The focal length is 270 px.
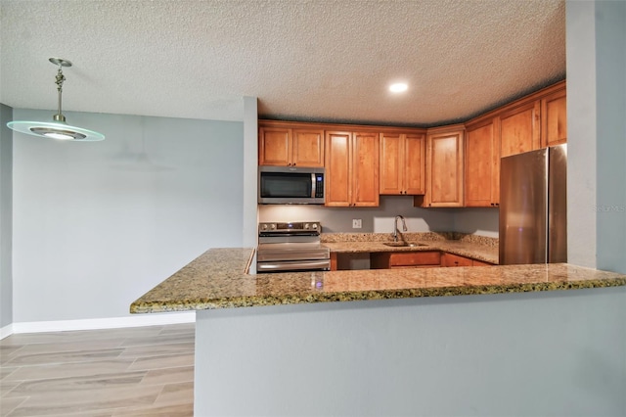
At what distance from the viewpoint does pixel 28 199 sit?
2943 mm

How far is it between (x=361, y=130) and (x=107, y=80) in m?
2.53

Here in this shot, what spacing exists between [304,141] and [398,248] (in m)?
1.62

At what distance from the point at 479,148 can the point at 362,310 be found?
2.72 m

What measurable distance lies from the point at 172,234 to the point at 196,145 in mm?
1125

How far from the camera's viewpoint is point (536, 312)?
1076 mm

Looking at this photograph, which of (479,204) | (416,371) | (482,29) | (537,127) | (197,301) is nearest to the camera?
(197,301)

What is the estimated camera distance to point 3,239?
281cm

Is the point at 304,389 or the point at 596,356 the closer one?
the point at 304,389

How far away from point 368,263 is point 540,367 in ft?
7.83

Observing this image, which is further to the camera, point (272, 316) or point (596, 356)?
point (596, 356)

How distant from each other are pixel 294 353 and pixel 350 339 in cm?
20

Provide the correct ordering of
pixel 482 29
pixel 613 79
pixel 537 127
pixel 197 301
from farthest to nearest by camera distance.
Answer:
pixel 537 127, pixel 482 29, pixel 613 79, pixel 197 301

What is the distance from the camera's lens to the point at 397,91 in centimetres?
243

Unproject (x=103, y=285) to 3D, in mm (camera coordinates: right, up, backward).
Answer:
(-2405, -880, -3078)

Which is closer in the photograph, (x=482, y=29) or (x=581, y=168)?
(x=581, y=168)

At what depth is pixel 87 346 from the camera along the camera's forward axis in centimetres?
264

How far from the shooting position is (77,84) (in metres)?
2.35

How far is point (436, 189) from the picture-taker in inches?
129

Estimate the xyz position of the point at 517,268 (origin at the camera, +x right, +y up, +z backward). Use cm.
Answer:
(92, -27, -121)

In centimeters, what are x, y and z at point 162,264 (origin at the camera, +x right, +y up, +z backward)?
(-180, -68, -323)

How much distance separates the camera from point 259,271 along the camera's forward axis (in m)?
2.67

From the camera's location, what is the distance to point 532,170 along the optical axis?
6.19ft
